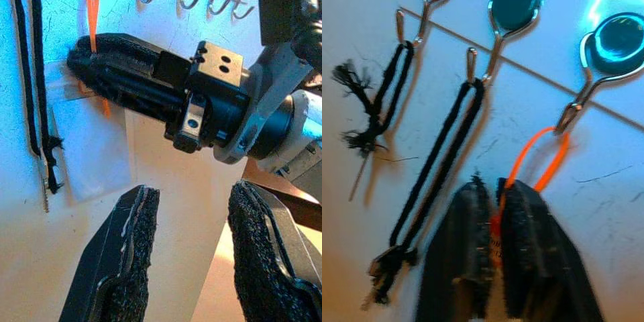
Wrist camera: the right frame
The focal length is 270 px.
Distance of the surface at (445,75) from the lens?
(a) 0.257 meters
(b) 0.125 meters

b

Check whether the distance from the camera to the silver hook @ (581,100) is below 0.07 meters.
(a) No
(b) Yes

a

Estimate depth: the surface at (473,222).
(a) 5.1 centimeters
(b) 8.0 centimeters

b

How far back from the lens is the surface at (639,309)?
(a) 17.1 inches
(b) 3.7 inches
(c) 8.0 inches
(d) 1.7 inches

b

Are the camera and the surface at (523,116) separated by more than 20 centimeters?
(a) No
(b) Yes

a

